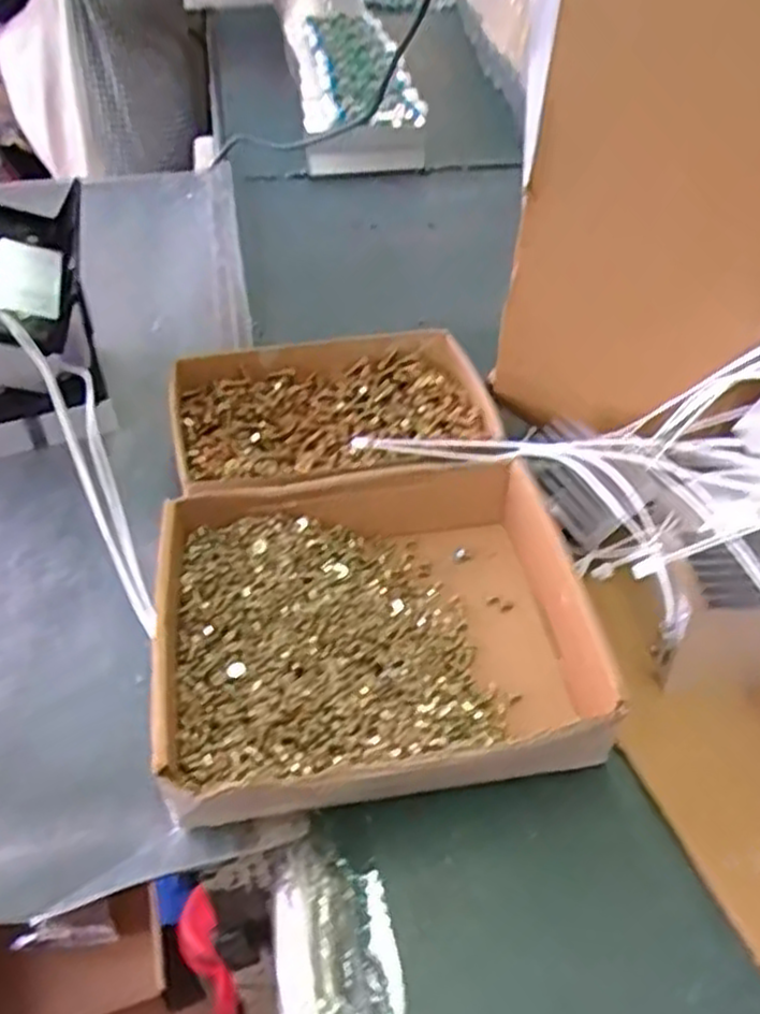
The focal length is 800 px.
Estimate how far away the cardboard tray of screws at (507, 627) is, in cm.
42.5
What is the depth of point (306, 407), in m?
0.53
